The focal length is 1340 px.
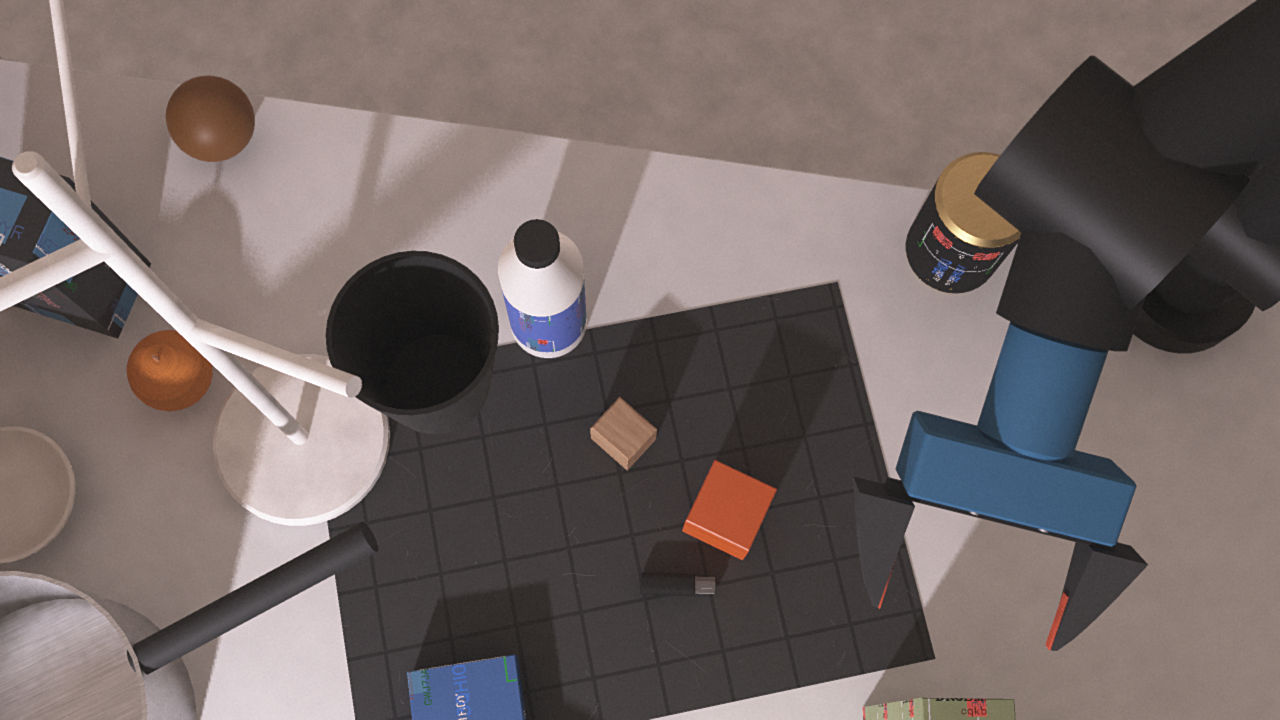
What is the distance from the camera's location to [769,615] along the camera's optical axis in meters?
0.984

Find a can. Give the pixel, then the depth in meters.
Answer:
[959, 230], 0.955 meters

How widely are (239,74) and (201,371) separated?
99.6 centimetres

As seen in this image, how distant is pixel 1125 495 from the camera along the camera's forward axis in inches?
24.68

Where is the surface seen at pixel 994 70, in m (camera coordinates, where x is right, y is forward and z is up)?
(0.499, 1.890, 0.408)

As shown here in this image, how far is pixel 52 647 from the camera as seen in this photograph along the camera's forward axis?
0.964 metres

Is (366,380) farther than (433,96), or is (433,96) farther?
(433,96)

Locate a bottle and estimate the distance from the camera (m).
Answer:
(543,289), 0.905 m

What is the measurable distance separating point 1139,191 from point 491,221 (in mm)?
595

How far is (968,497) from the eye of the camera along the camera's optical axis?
629 millimetres

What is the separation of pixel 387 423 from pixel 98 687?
0.275m

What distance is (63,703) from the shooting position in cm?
95.4

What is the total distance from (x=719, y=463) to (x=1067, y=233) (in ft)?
1.355

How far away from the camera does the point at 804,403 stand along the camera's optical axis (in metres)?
1.029

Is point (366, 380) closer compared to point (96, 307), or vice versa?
point (366, 380)

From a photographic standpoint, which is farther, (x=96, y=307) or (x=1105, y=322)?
(x=96, y=307)

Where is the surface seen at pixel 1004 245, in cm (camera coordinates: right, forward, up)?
(26.0, 95.7, 8.2)

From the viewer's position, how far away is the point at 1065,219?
1.939ft

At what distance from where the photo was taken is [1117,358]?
1.045 meters
